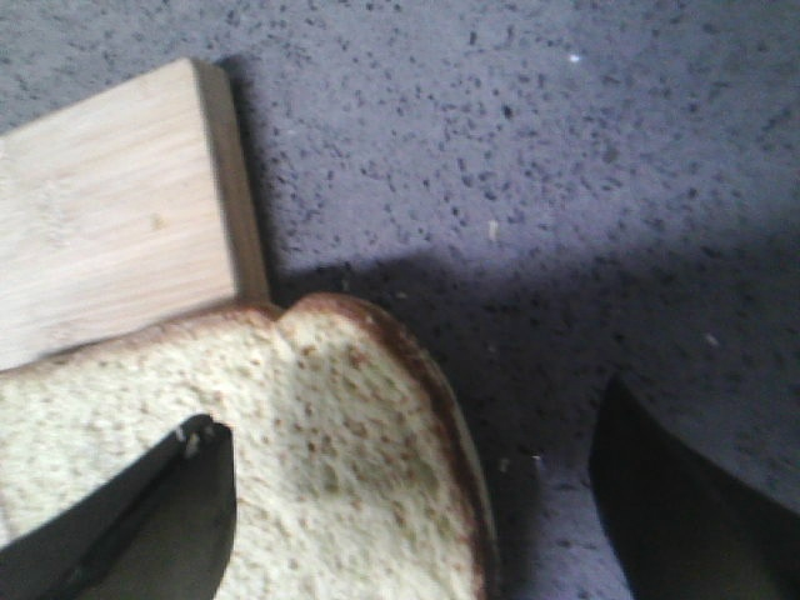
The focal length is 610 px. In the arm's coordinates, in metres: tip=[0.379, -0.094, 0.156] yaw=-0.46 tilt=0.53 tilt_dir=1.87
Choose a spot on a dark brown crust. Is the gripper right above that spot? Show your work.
Dark brown crust: pixel (449, 423)
Going straight down, the gripper lands at: (447, 430)
Offset right in the picture ~ 0.000 m
Offset up in the picture ~ 0.002 m
Picture right, in the arm's axes = (cos(yaw), sin(yaw)) = (cos(-0.46), sin(-0.46)) = (0.896, -0.444)
Picture up, in the arm's axes = (-sin(yaw), cos(yaw)) = (0.444, 0.896)
Move = offset right * picture right + offset up * picture up = 0.000 * (0.896, -0.444) + 0.002 * (0.444, 0.896) = (0.001, 0.002) m
Target = tip + move = (0.379, -0.094) + (0.001, 0.002) = (0.380, -0.092) m
Length of the move = sqrt(0.001**2 + 0.002**2) = 0.002 m
Lined up (within 0.02 m)? 0.002 < 0.02, so yes
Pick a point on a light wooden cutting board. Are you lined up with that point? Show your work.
Light wooden cutting board: pixel (108, 213)
Going straight down, the gripper lands at: (447, 430)
Offset right in the picture ~ -0.109 m
Offset up in the picture ~ 0.058 m
Picture right, in the arm's axes = (cos(yaw), sin(yaw)) = (cos(-0.46), sin(-0.46)) = (0.896, -0.444)
Picture up, in the arm's axes = (-sin(yaw), cos(yaw)) = (0.444, 0.896)
Move = offset right * picture right + offset up * picture up = -0.109 * (0.896, -0.444) + 0.058 * (0.444, 0.896) = (-0.072, 0.100) m
Target = tip + move = (0.379, -0.094) + (-0.072, 0.100) = (0.307, 0.006) m
Length of the move = sqrt((-0.072)**2 + 0.100**2) = 0.123 m
Lined up (within 0.02 m)? 0.123 >= 0.02, so no
